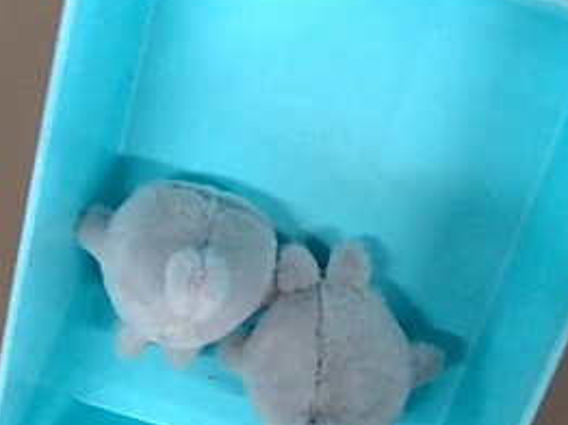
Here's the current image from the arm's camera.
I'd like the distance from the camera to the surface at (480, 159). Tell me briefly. Roughly 44.0 cm.
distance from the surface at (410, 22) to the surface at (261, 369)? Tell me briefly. I'd say 19.3 cm.
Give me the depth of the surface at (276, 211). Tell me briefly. Approximately 46.3 cm.
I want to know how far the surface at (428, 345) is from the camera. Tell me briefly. Somewhere near 45.1 cm.
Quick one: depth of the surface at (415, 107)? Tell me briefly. Its depth is about 43.4 cm.
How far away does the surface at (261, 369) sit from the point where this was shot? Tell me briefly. The surface at (261, 369) sits about 43.7 cm away.
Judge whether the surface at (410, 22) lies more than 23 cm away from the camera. Yes.
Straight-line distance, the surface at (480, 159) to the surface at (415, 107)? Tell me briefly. 4.5 cm or so.
